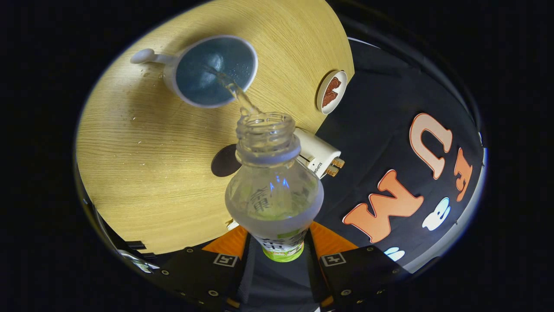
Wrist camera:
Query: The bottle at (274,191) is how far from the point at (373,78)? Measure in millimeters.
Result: Approximately 848 millimeters
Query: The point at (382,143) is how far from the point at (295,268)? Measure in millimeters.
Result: Approximately 958 millimeters
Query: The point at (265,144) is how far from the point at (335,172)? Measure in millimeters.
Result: Approximately 455 millimeters
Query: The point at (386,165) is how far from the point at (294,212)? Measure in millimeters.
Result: Approximately 625 millimeters
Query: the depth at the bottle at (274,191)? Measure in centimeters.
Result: Approximately 7.4 centimeters
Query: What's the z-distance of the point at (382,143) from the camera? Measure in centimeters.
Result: Approximately 51.5 centimeters
